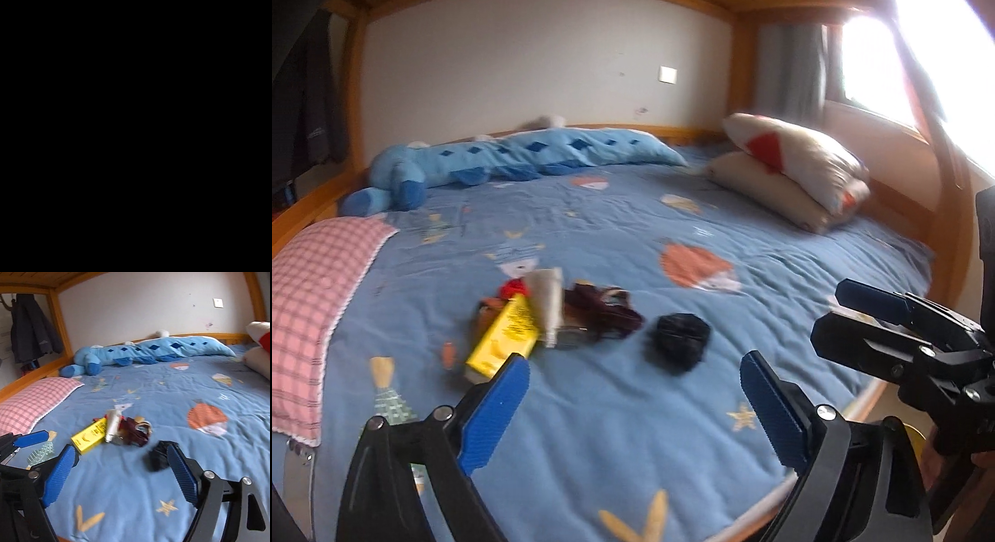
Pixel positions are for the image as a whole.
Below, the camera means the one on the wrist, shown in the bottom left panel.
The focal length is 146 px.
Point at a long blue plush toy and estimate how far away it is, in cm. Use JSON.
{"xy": [144, 352], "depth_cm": 109.0}
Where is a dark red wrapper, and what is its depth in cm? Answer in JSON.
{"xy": [132, 434], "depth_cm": 35.9}
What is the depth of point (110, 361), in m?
1.190
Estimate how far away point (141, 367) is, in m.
1.039
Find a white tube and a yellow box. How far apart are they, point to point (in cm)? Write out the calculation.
White tube: pixel (112, 424), depth ≈ 39.7 cm
Yellow box: pixel (90, 436), depth ≈ 39.1 cm
Difference in the image plane ≈ 7.0 cm
Depth difference = 39.7 − 39.1 = 0.6 cm
Total distance = √(difference in the image plane² + depth difference²) = √(7.0² + 0.6²) = 7.0 cm
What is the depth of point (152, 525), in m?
0.194
